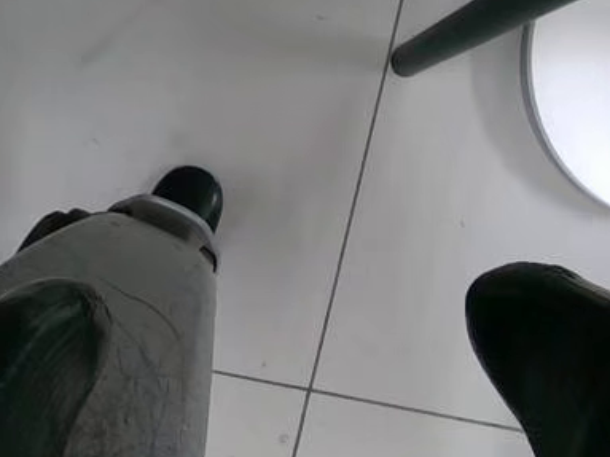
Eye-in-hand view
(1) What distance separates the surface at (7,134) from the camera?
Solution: Estimated at 55.5 centimetres.
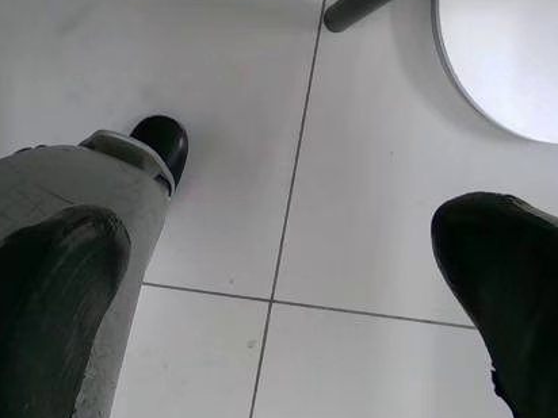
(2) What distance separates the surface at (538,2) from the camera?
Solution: Estimated at 56.3 centimetres.
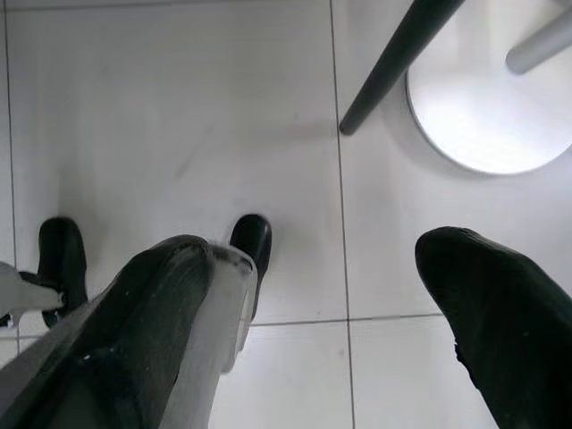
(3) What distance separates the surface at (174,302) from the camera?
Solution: Estimated at 7.6 centimetres.
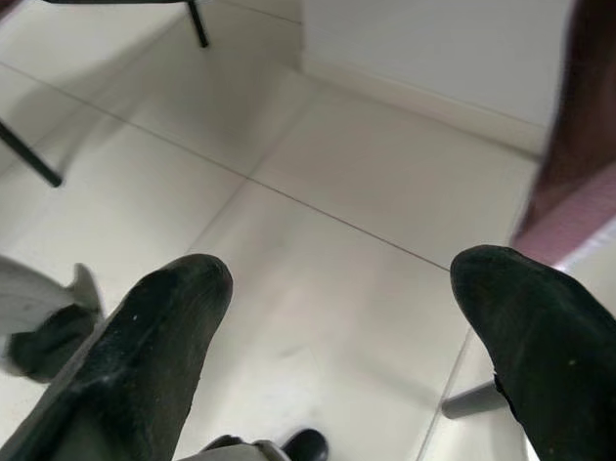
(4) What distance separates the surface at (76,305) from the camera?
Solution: Estimated at 37.7 centimetres.
